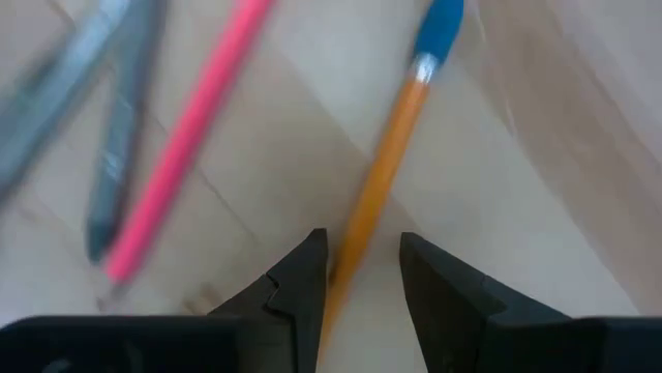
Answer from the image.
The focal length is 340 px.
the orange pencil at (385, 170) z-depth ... 10.3 centimeters
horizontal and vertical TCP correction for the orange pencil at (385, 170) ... 0.6 centimeters to the right; 2.5 centimeters up
